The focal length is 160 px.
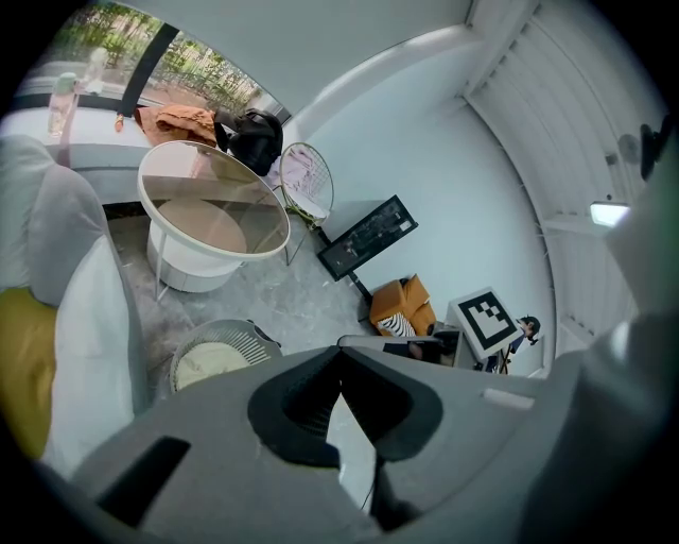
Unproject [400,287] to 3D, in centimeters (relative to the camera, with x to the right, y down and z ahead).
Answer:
(69.5, 23.4, 177.1)

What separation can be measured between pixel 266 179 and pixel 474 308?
1138 millimetres

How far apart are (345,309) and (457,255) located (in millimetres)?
1597

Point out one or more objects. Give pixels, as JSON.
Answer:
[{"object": "orange cloth", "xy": [175, 122]}]

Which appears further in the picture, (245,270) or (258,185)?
(245,270)

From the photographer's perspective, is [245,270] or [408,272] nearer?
[245,270]

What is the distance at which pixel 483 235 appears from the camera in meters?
1.672

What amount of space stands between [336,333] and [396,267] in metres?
1.179

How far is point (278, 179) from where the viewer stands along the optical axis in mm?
827

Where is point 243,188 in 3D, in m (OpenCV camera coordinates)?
(-0.527, -0.429, 0.748)

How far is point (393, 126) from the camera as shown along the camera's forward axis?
4.783ft

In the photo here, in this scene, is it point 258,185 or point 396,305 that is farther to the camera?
point 396,305

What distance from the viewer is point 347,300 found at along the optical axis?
178.0 centimetres

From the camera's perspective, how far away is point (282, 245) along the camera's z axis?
56.3 cm

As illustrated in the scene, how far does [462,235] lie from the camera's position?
1.740 meters

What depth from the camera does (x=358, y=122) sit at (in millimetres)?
1162

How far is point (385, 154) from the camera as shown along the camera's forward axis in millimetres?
1661

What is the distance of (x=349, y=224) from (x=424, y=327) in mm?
1580
